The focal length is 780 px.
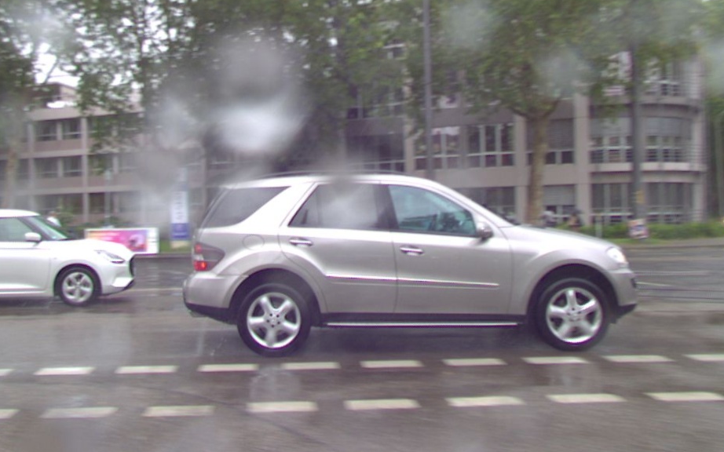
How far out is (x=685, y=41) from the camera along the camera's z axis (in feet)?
104

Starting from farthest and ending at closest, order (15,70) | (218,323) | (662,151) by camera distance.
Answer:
(662,151) > (15,70) > (218,323)

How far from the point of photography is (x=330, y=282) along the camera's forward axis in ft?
24.8

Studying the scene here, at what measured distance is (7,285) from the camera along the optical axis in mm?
11180

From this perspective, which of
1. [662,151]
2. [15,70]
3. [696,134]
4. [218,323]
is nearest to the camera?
[218,323]

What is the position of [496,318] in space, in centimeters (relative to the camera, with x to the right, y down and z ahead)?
(128, 87, 773)

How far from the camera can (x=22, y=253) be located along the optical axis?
11.2 metres

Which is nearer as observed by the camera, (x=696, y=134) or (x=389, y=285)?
(x=389, y=285)

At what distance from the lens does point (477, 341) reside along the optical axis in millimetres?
7839

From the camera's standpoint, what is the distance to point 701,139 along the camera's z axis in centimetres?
5442

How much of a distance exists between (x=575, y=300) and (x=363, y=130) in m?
49.2

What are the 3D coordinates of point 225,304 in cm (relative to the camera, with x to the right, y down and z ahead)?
(-130, 72, 736)

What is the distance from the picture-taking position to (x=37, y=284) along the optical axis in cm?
1125

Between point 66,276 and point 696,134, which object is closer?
point 66,276

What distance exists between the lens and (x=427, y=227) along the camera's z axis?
7.61 m

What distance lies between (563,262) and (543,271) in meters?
0.30

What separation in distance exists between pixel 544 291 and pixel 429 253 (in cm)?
116

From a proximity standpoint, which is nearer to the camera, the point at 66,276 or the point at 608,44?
the point at 66,276

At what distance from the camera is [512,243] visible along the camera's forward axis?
7.74m

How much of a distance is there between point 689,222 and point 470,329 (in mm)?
49297

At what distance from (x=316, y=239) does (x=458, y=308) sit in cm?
151

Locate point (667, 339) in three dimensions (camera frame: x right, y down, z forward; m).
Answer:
(3.15, 1.14, 8.52)

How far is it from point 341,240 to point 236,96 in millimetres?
42853
